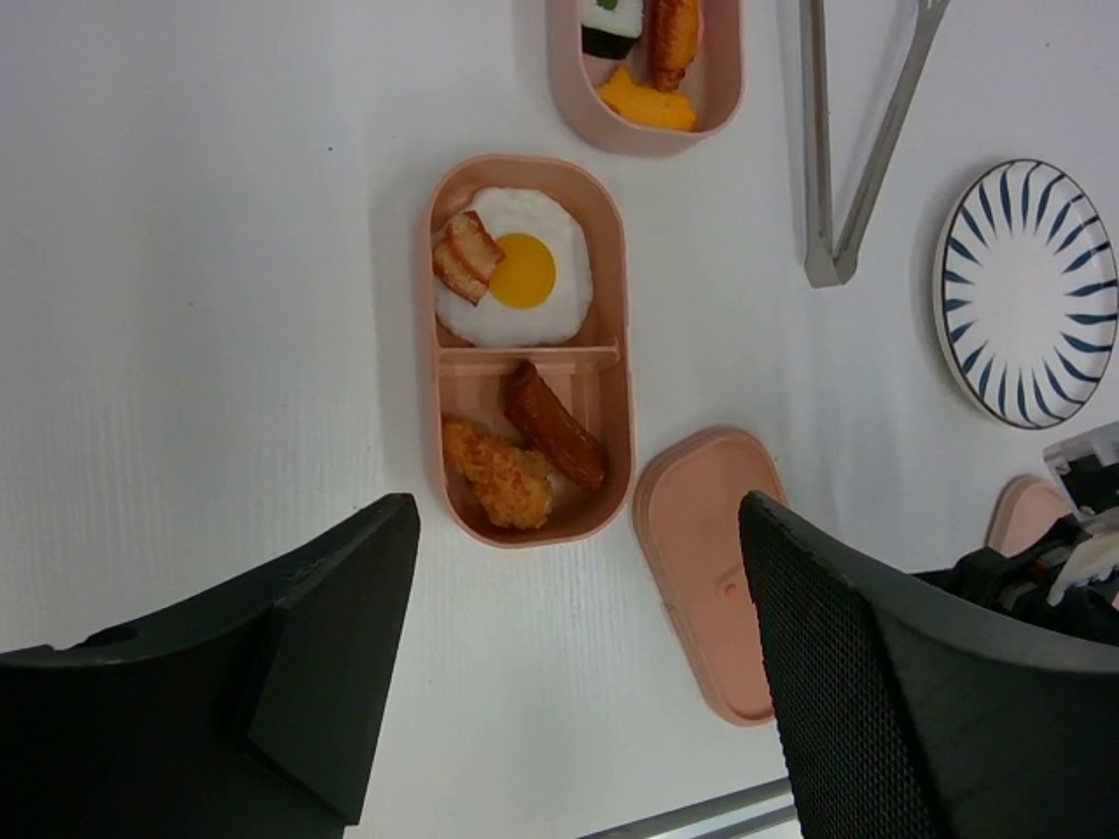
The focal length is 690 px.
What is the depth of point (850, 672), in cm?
8.7
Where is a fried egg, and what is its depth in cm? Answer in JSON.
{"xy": [542, 292], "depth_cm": 36.3}
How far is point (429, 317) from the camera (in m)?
0.32
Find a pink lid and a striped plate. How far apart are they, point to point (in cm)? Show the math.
Pink lid: at (693, 488), depth ≈ 40.8 cm
Striped plate: at (1023, 278), depth ≈ 52.0 cm
Gap across the image ≈ 31.4 cm
Depth gap = 52.0 - 40.8 = 11.2 cm
Straight-line distance = sqrt(gap across the image^2 + depth gap^2) = sqrt(31.4^2 + 11.2^2) = 33.3 cm
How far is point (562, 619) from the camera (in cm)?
38.4
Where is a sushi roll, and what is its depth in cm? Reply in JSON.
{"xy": [612, 25], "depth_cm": 36.1}
